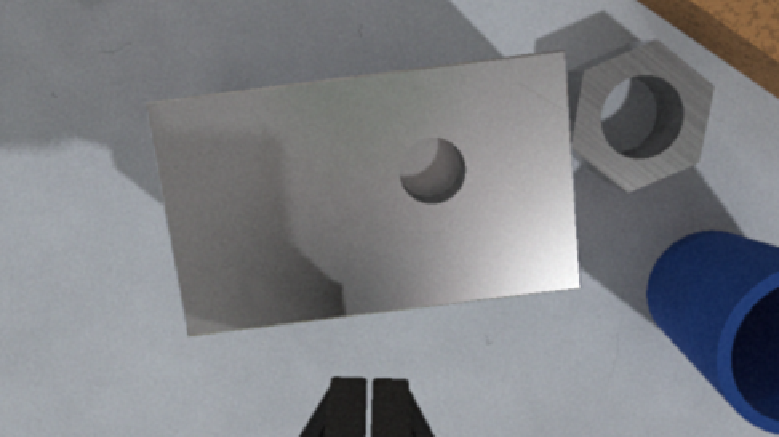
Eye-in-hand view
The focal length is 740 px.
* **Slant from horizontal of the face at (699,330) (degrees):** 86
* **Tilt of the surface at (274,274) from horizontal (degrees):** 0
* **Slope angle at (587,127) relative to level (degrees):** 0
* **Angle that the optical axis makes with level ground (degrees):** 79
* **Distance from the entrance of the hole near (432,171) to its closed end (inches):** 0.4
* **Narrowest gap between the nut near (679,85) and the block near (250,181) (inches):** 0.5
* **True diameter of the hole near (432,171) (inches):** 0.6
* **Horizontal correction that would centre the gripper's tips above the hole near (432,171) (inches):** 1.9
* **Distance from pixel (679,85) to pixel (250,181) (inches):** 5.1
